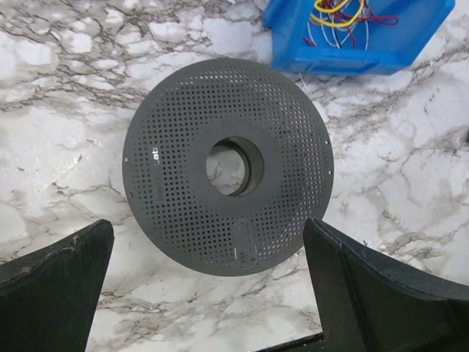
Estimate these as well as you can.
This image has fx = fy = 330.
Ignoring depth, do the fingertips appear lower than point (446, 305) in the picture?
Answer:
No.
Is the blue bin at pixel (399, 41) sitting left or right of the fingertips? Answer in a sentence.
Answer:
To grasp the blue bin, the jaws have to slide right.
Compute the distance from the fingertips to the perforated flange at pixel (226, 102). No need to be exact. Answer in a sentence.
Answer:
The perforated flange sits 18 centimeters from the gripper's fingertips.
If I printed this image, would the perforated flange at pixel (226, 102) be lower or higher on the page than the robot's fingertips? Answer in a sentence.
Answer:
The perforated flange at pixel (226, 102) is higher in the image.
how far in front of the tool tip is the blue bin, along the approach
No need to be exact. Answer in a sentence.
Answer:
The forward offset of the blue bin from the gripper's fingertips along the gripper's pointing direction is 26 centimeters.
